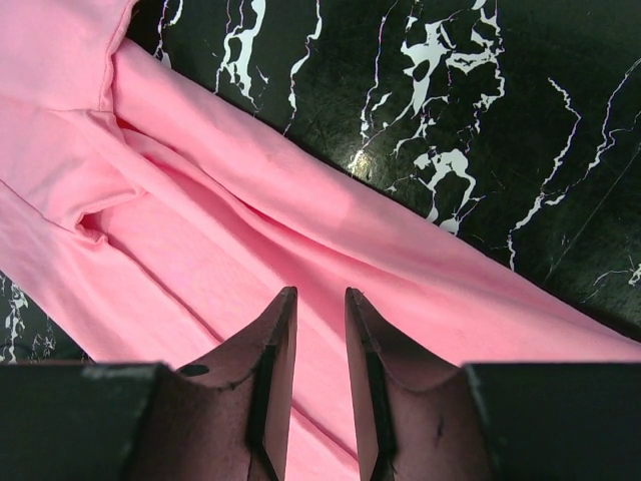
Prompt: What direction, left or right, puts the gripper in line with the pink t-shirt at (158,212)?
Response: left

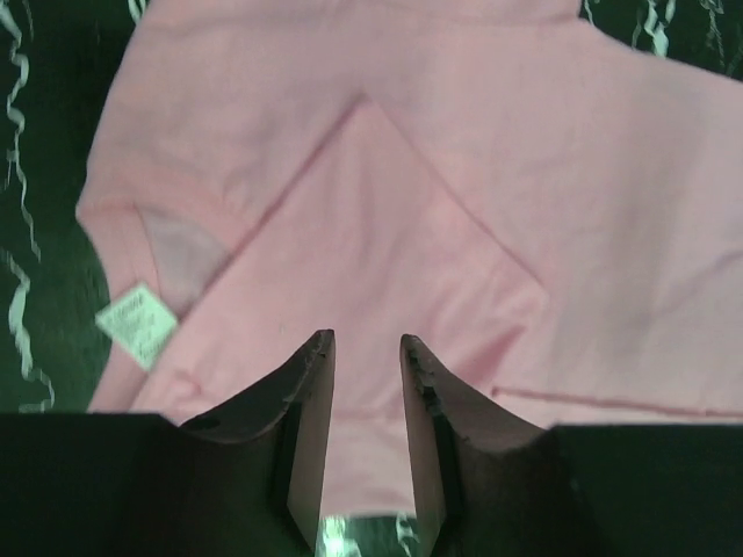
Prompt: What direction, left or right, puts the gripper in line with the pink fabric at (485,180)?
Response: right

